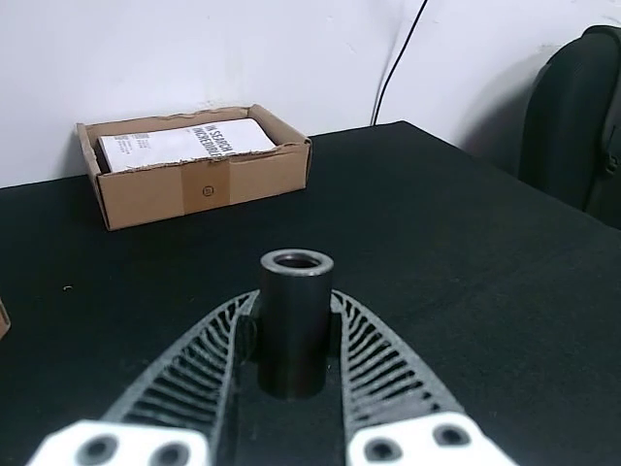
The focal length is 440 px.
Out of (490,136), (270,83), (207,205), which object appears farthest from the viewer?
(490,136)

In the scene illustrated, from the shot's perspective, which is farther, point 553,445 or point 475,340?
point 475,340

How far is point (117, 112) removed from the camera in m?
0.43

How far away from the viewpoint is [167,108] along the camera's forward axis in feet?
1.49

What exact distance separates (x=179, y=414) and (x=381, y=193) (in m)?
0.40

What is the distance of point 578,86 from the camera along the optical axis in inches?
27.63

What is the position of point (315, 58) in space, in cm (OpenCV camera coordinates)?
(1.1, -20.5, 53.6)

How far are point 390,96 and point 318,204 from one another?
29.2 cm

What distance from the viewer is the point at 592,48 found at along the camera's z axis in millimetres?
729

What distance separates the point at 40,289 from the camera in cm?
30.8

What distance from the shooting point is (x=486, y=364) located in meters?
0.28

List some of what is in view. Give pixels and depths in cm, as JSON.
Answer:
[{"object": "box", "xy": [193, 175], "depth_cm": 37.5}, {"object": "upright black sleeve", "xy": [294, 339], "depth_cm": 11.9}, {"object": "dark bag", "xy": [582, 116], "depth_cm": 71.3}]

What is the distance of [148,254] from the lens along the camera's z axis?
348 millimetres

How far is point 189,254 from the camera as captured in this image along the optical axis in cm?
35.1

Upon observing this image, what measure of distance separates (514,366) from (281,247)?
190 mm

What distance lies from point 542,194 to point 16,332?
49.6 centimetres

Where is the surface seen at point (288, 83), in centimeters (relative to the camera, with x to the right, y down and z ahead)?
(-2.1, -17.2, 52.8)

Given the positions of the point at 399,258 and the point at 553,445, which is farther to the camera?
the point at 399,258
